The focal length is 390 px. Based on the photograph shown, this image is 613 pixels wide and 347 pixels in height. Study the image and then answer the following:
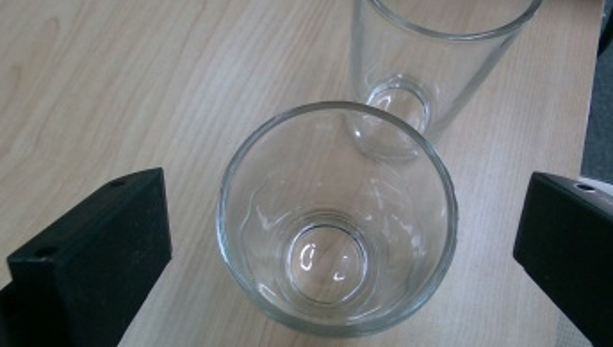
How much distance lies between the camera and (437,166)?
104 mm

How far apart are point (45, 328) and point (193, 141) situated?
17.6 centimetres

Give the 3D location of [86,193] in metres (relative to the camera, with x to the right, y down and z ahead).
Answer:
(-0.126, 0.011, 0.220)

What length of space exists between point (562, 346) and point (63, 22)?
355 mm

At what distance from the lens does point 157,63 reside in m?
0.250

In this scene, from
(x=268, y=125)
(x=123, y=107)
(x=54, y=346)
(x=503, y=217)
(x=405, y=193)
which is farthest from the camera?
(x=123, y=107)

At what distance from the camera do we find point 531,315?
19.1 cm

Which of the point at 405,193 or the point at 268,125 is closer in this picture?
the point at 268,125

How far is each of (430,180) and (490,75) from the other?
166 mm

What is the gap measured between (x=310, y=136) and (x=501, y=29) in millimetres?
67

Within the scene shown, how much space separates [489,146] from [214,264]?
0.168m

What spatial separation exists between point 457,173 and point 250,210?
0.140 meters

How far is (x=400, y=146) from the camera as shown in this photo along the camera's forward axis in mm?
116

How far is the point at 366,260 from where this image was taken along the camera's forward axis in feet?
0.657

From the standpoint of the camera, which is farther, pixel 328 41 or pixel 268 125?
pixel 328 41

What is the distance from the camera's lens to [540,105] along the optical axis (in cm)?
23.3

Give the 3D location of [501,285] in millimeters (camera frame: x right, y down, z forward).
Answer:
(100, 58, 197)

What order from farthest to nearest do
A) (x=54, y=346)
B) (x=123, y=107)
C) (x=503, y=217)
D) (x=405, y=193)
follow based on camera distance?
(x=123, y=107) > (x=503, y=217) > (x=405, y=193) > (x=54, y=346)

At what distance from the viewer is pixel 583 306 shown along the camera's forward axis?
75mm

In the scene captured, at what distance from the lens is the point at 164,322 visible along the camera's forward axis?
0.195m

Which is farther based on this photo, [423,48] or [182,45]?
[182,45]

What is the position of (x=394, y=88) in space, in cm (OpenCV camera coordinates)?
(3.5, -3.4, 15.3)

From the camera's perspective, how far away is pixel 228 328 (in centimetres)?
19.3
